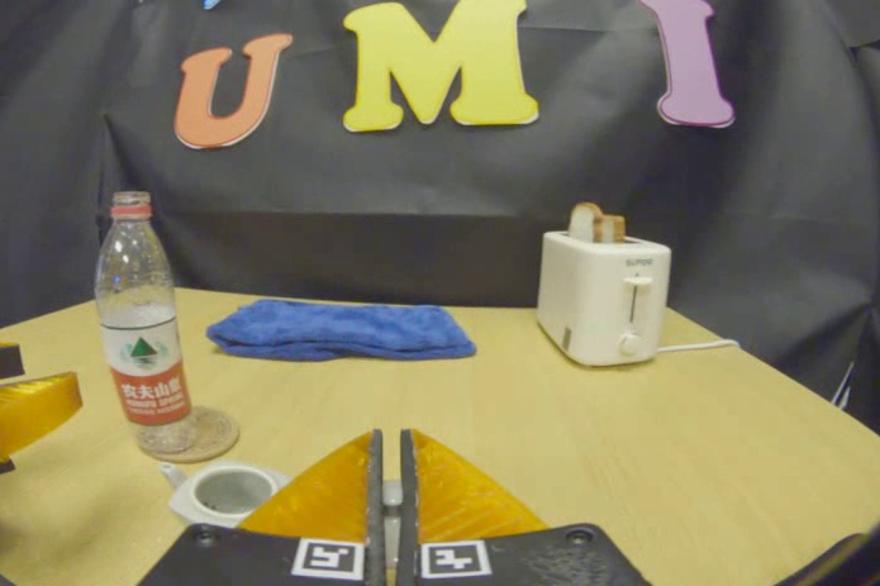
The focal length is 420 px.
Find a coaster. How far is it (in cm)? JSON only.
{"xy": [210, 422], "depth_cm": 33.6}
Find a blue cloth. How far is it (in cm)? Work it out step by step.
Location: (277, 329)
Endpoints: (209, 327), (466, 336)
Apparent span = sqrt((466 - 209)**2 + (336 - 327)**2) = 257 px
Physical span ~ 36.3 cm
Depth = focal length * physical span / apparent span = 420 * 36.3 / 257 = 59.3 cm
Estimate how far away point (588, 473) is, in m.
0.257
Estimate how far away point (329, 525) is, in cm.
8.2
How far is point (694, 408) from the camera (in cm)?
32.5
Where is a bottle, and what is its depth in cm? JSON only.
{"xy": [132, 266], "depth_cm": 24.5}
